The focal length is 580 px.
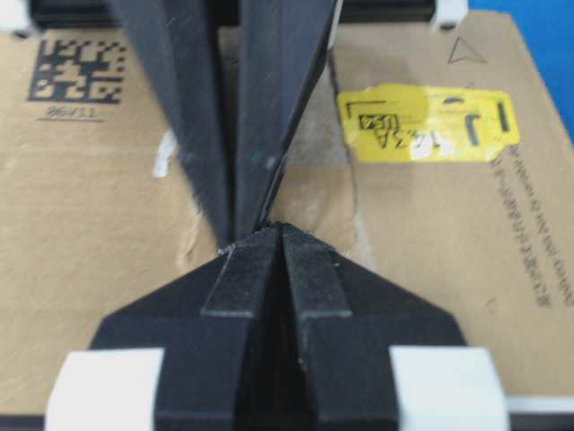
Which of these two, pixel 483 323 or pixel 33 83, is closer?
pixel 483 323

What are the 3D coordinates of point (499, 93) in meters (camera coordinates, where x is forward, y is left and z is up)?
(0.209, -0.077, 0.046)

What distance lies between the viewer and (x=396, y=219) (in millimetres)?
178

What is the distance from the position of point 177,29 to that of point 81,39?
9.6 cm

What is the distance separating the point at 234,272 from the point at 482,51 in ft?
0.521

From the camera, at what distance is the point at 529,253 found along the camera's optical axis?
0.577 feet

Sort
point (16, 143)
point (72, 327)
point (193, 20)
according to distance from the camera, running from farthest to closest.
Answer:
point (16, 143) > point (72, 327) > point (193, 20)

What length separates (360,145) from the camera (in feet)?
0.626

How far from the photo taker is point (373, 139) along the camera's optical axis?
193 mm

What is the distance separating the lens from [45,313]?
15.9 centimetres

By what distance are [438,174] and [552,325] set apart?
0.057 m

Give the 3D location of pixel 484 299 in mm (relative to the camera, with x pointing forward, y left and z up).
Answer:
(166, -57, -22)

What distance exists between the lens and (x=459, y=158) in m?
0.192

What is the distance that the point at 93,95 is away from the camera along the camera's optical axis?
0.198 m

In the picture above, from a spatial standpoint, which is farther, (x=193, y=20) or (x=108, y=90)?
(x=108, y=90)

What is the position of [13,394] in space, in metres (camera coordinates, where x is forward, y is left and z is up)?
(0.147, 0.068, -0.043)

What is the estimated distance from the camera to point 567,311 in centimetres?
16.6

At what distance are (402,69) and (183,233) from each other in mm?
100

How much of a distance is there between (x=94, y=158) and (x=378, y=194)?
0.297 feet

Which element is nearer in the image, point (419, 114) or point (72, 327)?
point (72, 327)

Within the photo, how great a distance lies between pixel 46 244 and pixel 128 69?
71 millimetres

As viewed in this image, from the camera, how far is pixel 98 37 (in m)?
0.212

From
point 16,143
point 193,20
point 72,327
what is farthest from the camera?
point 16,143
